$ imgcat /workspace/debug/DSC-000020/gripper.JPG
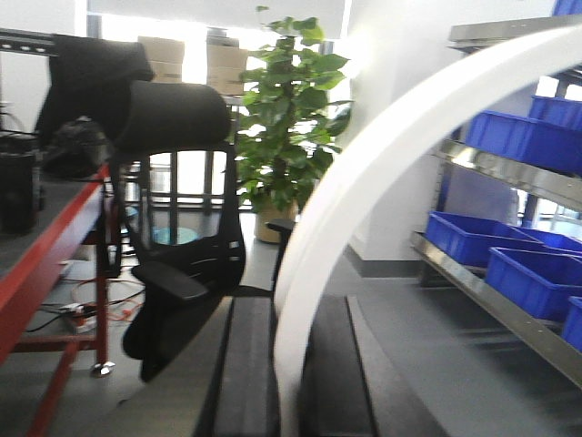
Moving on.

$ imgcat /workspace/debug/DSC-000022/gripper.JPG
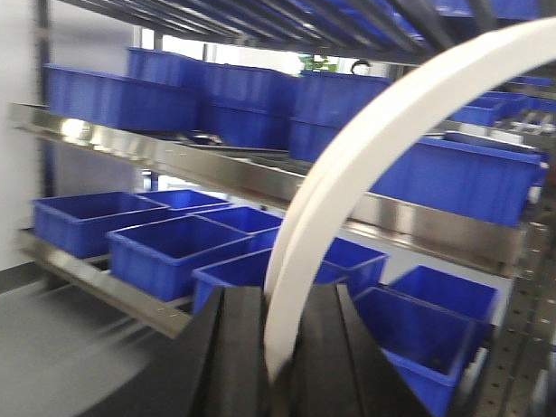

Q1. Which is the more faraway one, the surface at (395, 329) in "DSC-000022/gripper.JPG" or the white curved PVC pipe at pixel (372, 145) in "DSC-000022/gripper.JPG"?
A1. the surface at (395, 329) in "DSC-000022/gripper.JPG"

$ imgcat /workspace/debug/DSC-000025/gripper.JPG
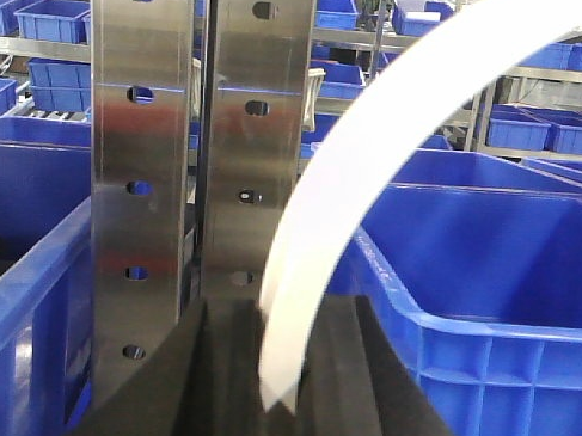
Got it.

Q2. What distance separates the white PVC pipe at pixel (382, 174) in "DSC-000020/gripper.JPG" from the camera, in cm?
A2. 8cm

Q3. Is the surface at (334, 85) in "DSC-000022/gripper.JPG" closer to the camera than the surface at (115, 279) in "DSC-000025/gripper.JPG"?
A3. no

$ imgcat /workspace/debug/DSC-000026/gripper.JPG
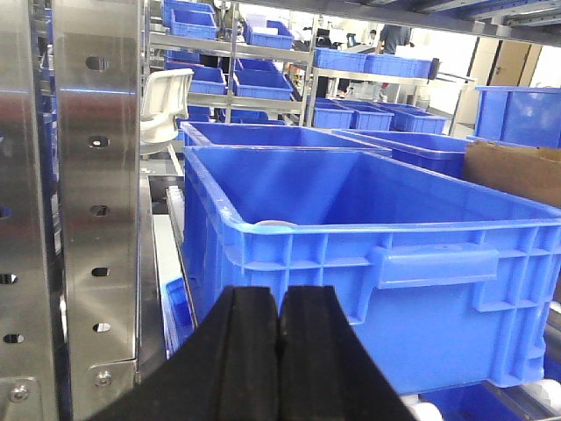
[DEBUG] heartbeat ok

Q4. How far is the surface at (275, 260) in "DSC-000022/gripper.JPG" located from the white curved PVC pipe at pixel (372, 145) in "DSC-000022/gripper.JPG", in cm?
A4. 4cm

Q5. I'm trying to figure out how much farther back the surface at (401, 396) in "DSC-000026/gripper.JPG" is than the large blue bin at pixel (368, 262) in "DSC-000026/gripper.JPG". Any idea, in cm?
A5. 10cm

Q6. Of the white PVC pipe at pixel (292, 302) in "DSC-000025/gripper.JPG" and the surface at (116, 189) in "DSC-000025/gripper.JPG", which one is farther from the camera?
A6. the surface at (116, 189) in "DSC-000025/gripper.JPG"

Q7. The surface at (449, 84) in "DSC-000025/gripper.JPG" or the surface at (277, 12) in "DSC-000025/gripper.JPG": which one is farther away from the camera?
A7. the surface at (277, 12) in "DSC-000025/gripper.JPG"

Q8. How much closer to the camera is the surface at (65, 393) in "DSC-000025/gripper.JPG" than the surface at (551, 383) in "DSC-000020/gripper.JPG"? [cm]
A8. 147cm

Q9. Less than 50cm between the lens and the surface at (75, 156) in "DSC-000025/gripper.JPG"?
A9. no

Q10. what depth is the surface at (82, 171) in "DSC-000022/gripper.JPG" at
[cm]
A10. 230cm

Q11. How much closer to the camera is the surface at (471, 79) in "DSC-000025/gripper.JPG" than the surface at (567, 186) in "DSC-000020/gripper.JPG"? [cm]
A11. 144cm

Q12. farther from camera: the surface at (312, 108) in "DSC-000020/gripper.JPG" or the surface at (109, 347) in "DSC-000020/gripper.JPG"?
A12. the surface at (312, 108) in "DSC-000020/gripper.JPG"

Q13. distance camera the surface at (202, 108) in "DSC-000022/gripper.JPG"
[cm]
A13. 197cm

